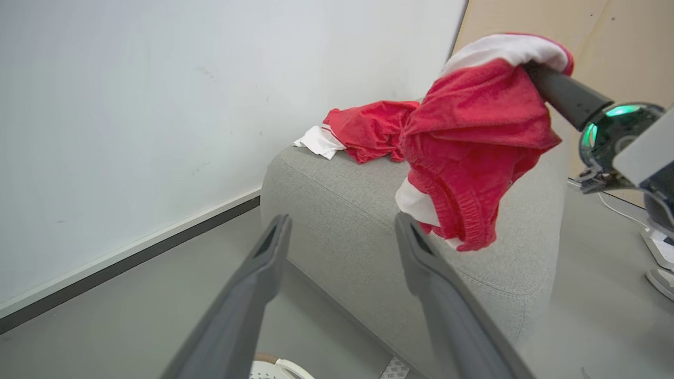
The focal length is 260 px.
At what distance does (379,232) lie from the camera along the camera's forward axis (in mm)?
406

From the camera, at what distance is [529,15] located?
1.109 metres

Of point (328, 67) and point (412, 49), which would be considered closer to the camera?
point (328, 67)

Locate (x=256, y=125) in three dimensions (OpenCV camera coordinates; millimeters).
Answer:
(-229, -215, 726)

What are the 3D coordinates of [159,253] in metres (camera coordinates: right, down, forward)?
(-0.474, 0.141, 0.677)

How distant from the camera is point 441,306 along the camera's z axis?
6.7cm

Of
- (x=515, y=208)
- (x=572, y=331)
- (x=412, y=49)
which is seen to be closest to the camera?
(x=515, y=208)

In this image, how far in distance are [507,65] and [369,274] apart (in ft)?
1.098

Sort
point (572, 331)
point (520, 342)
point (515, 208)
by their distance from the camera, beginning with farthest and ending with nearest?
point (572, 331) > point (515, 208) > point (520, 342)

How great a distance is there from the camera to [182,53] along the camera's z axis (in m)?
0.510

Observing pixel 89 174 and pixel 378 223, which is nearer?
pixel 378 223

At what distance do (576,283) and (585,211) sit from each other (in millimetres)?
514

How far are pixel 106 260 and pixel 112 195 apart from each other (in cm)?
16.2

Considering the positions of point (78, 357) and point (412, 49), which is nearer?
point (78, 357)

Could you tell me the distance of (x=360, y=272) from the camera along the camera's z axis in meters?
0.433

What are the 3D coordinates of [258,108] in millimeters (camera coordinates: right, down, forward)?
(-216, -256, 707)

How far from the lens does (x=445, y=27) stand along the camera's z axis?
1294mm

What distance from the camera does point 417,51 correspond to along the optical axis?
1.196 metres

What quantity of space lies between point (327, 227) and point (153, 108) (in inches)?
17.15

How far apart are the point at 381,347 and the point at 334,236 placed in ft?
0.996

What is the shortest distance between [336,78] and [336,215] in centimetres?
62.3

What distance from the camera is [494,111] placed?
179 mm

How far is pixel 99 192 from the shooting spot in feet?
1.676
